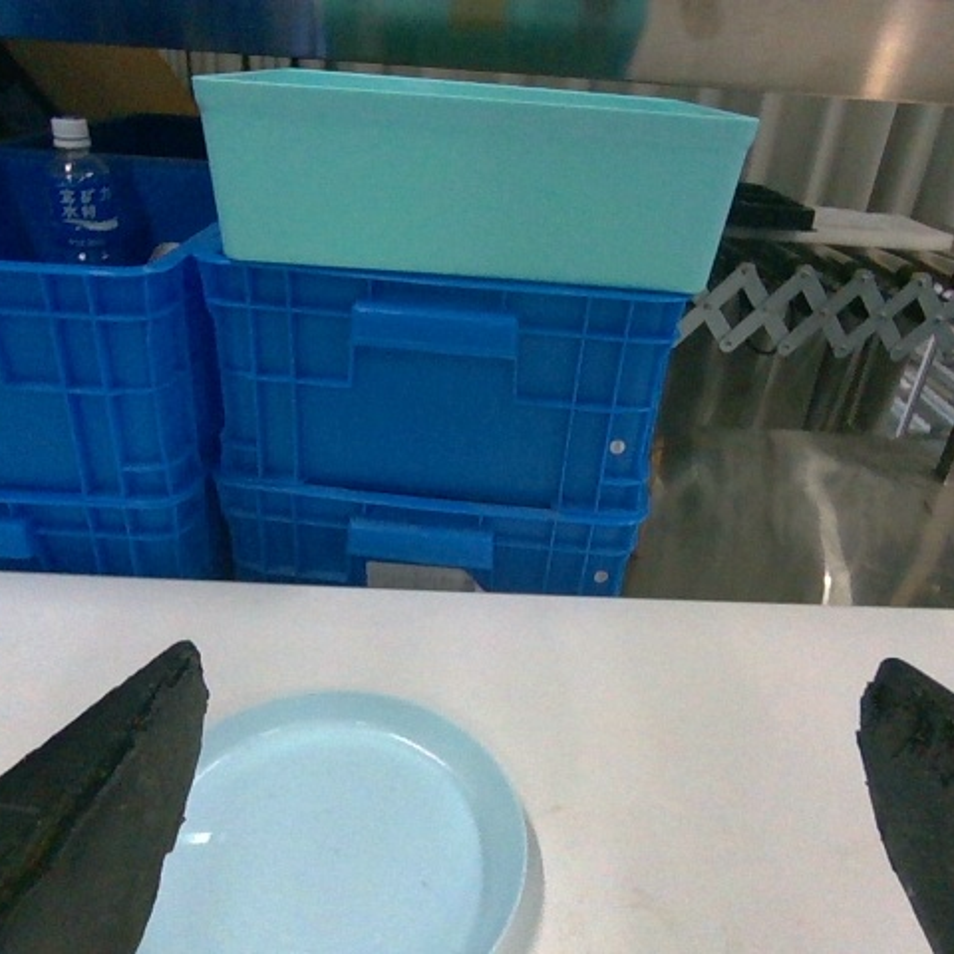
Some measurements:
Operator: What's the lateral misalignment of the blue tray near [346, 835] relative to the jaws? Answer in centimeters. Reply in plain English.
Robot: For the fingers to line up with the blue tray near [346, 835], the hand should shift 6.4 cm left.
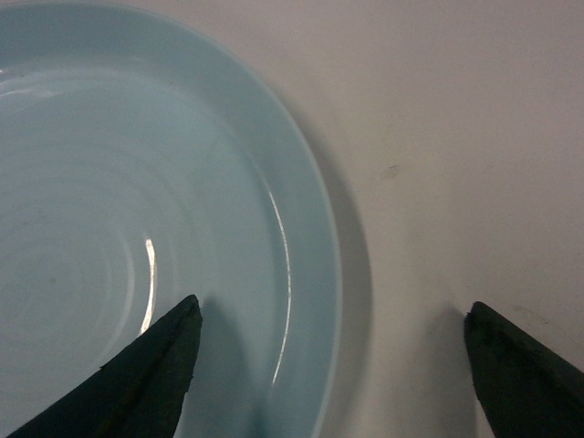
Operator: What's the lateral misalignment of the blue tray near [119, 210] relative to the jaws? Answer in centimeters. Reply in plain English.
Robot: For the fingers to line up with the blue tray near [119, 210], the hand should shift 6.6 cm left.
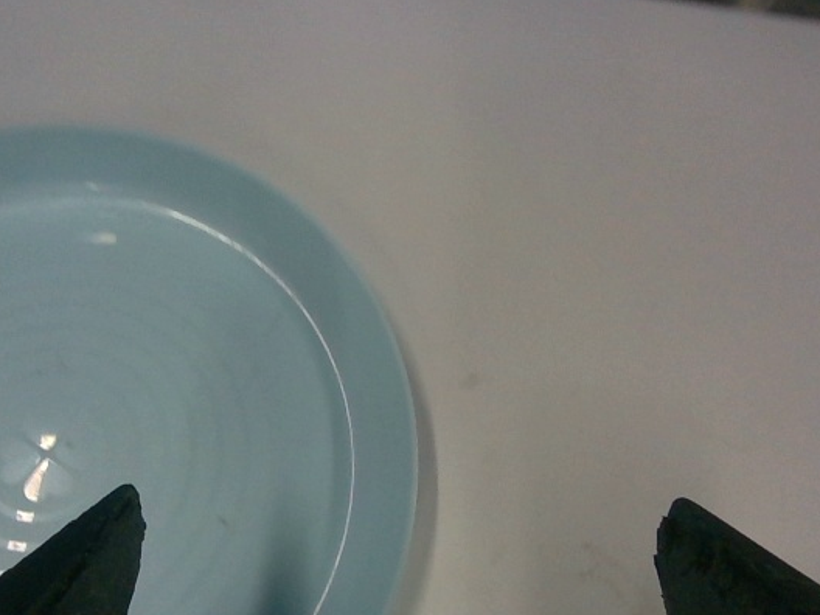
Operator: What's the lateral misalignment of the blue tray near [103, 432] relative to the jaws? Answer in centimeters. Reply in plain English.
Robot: For the fingers to line up with the blue tray near [103, 432], the hand should shift 7.3 cm left.
